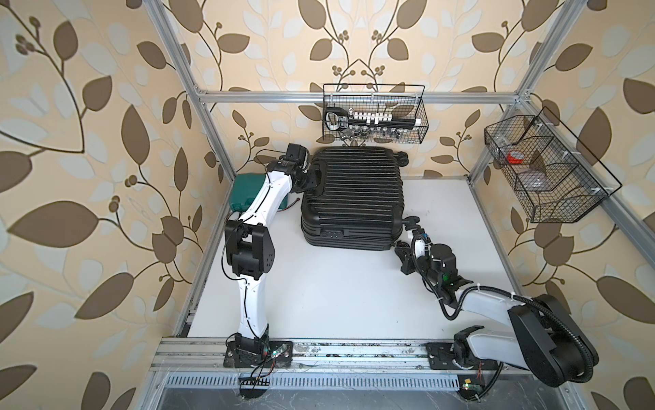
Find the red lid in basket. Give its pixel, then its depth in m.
(516, 157), 0.826 m
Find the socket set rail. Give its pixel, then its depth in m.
(376, 121), 0.828 m
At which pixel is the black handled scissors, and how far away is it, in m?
(334, 121), 0.882 m
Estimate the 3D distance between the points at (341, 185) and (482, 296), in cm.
54.7
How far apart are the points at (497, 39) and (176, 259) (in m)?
1.283
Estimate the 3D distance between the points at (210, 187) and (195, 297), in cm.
45.2
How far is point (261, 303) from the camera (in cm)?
61.8
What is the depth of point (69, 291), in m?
0.524
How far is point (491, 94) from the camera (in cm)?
93.4
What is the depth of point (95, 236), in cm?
56.5
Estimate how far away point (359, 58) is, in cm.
85.5
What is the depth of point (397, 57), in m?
0.852
